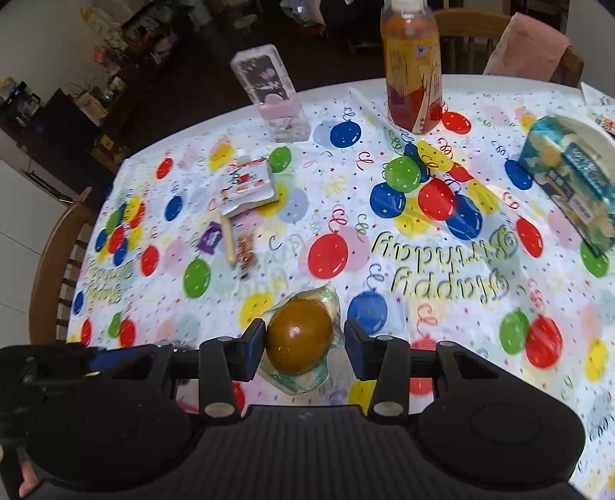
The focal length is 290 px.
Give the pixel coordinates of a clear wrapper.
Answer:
[305,382]

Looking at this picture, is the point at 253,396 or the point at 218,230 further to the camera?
the point at 218,230

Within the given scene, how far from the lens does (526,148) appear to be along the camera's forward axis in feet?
0.774

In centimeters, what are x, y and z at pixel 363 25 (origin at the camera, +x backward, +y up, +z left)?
(-120.4, 129.7, -33.2)

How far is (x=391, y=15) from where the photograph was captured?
204 millimetres

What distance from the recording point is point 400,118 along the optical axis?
1.033 feet

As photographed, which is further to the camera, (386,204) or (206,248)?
(206,248)

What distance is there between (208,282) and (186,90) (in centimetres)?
244.3

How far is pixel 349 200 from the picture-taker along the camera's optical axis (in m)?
0.315

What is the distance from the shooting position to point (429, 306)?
247 millimetres

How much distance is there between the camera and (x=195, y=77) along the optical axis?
212.2 cm

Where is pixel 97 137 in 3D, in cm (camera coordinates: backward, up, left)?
(-167.6, 92.5, 161.7)

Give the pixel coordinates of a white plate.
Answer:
[600,133]

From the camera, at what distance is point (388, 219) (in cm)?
29.3

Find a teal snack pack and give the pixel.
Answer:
(573,177)

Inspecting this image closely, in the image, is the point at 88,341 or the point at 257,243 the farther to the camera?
the point at 88,341

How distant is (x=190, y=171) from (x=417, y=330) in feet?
1.305

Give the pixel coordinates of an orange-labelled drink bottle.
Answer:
[413, 73]

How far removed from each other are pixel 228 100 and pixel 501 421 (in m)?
2.101

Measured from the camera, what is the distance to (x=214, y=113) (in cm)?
171.7

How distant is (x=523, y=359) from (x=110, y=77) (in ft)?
11.256
